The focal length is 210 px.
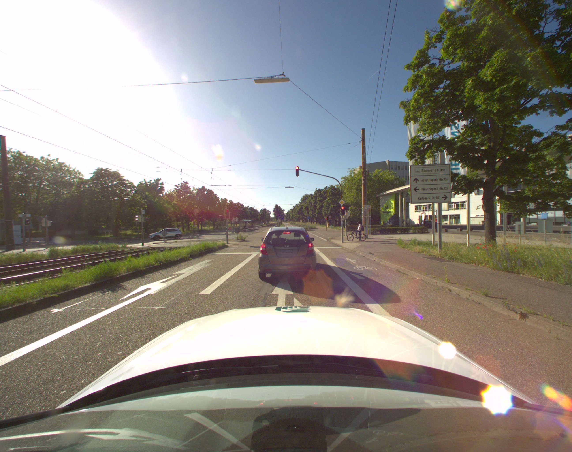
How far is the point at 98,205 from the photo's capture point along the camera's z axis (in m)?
35.6

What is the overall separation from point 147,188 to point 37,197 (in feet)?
70.6

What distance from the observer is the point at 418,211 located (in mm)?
76438

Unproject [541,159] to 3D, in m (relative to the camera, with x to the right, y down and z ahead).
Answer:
(10.06, -2.59, 8.57)

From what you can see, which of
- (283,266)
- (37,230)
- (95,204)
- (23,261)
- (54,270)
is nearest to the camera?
(283,266)

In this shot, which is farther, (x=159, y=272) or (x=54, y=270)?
(x=54, y=270)

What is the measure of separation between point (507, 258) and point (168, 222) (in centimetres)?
6154

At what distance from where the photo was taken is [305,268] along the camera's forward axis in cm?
587

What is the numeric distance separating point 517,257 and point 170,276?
10669mm

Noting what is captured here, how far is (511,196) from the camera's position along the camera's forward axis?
34.4 ft

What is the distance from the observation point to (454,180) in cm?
1154

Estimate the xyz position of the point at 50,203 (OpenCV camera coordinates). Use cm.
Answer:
(-5112, -456, 4569)

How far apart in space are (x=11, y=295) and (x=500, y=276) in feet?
36.4

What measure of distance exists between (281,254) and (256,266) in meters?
2.56

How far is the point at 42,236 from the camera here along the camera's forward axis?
123 ft

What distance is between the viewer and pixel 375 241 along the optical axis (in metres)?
18.4

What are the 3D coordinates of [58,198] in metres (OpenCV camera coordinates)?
(-46.22, -5.15, 42.73)

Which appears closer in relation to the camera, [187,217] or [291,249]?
[291,249]

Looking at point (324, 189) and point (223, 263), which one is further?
point (324, 189)

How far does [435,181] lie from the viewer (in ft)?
33.0

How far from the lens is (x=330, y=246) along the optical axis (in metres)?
15.5

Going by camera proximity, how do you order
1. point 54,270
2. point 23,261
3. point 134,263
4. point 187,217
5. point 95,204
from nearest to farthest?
point 134,263 → point 54,270 → point 23,261 → point 95,204 → point 187,217

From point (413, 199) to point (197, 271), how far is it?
985cm
